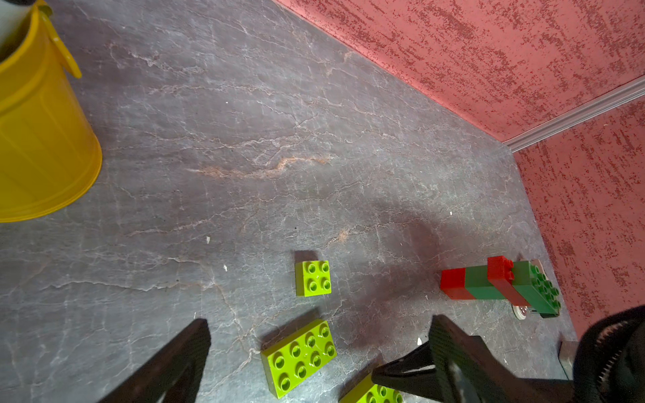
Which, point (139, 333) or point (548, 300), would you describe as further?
point (548, 300)

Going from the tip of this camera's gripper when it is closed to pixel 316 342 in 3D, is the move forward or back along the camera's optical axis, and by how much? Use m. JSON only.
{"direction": "forward", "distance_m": 0.115}

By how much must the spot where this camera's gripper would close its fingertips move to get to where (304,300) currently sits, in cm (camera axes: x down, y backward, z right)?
(4.9, -14.2, -1.6)

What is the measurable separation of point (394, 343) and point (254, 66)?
37.8 centimetres

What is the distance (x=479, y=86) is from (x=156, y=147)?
68.9 centimetres

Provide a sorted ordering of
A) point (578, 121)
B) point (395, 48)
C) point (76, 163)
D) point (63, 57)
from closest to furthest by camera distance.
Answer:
1. point (63, 57)
2. point (76, 163)
3. point (395, 48)
4. point (578, 121)

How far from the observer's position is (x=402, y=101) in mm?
477

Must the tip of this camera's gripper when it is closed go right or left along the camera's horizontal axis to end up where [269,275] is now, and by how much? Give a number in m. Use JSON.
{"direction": "left", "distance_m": 0.051}

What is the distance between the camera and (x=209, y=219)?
214 mm

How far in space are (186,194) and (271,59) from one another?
8.65 inches

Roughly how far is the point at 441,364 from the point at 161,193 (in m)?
0.229

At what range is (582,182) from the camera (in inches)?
25.07

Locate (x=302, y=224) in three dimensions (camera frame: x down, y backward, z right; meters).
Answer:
(0.027, -0.264, -0.021)

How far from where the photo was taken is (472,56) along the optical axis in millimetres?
486

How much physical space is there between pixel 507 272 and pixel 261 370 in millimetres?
305

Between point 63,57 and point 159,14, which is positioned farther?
point 159,14

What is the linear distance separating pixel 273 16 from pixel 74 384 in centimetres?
44.1

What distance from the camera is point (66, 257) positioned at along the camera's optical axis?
15.9 centimetres

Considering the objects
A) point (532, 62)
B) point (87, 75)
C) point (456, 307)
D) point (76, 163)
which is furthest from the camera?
point (532, 62)

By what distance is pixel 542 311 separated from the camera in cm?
28.9

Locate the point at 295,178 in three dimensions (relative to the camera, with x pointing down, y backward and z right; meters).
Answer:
(-0.025, -0.280, -0.030)

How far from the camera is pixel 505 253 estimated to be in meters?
0.508

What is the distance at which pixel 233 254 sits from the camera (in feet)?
0.707

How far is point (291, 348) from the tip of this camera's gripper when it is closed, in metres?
0.125

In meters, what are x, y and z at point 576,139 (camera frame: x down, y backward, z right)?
(-0.166, -0.659, 0.752)

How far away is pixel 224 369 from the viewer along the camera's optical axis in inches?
7.27

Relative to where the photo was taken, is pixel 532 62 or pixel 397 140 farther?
pixel 532 62
